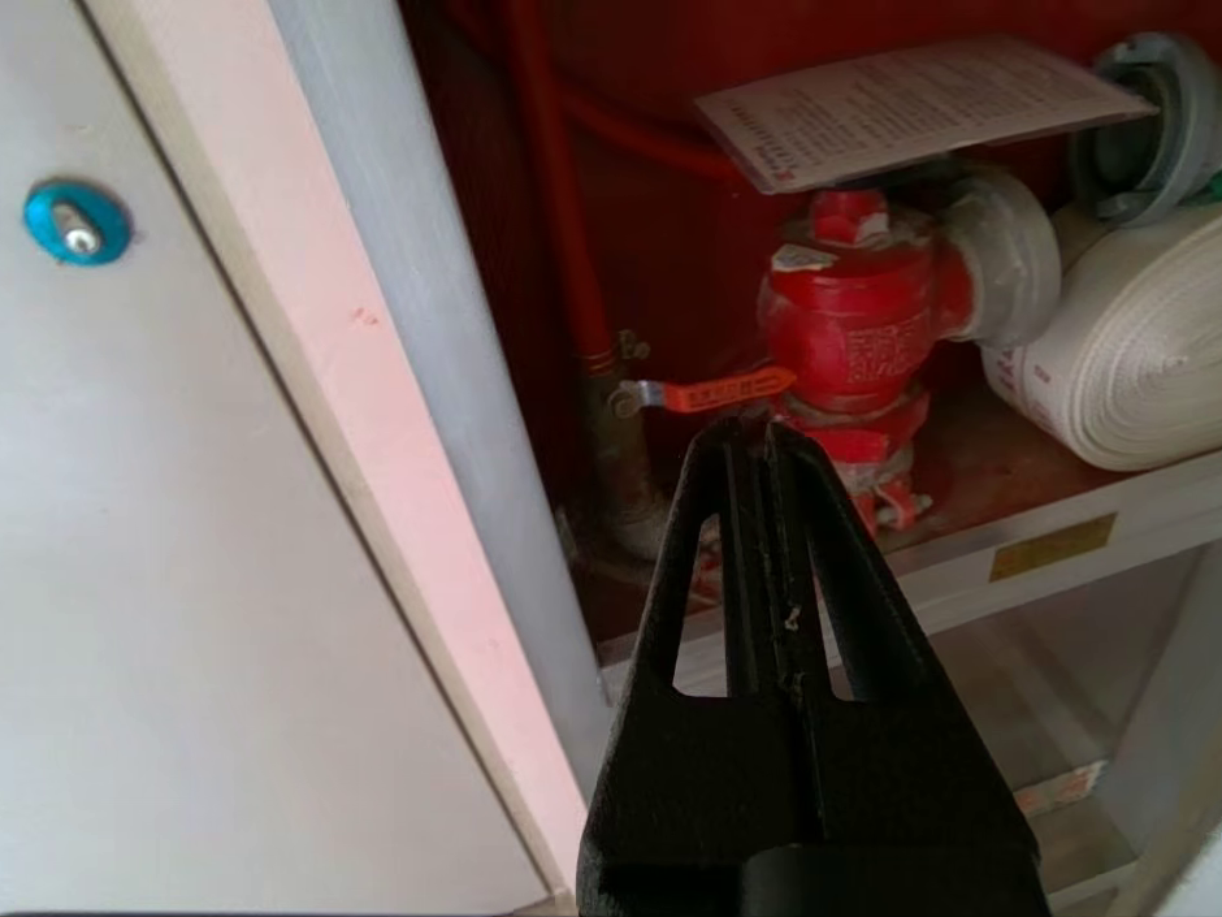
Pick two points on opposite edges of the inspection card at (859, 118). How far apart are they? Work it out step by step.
Physical size ≈ 19.6 cm
Edges: (723, 149), (1084, 68)
Size in pixels = √((1084 − 723)² + (149 − 68)²) = 370 px
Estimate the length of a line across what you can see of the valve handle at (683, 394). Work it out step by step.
Physical size ≈ 10.3 cm
Edges: (610, 403), (791, 383)
Size in pixels = √((791 − 610)² + (403 − 383)²) = 182 px
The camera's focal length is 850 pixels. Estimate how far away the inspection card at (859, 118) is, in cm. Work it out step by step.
Distance = focal length × physical size ÷ size in pixels = 850 × 19.6 ÷ 370 = 45.0 cm
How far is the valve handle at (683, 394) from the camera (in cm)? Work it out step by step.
Distance = focal length × physical size ÷ size in pixels = 850 × 10.3 ÷ 182 = 48.1 cm
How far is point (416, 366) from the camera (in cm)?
34.9
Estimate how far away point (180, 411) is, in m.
0.573
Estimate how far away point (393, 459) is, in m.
0.607
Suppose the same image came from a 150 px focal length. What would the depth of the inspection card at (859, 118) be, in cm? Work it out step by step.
Distance = focal length × physical size ÷ size in pixels = 150 × 19.6 ÷ 370 = 7.9 cm
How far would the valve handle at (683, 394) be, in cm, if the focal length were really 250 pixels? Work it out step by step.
Distance = focal length × physical size ÷ size in pixels = 250 × 10.3 ÷ 182 = 14.1 cm
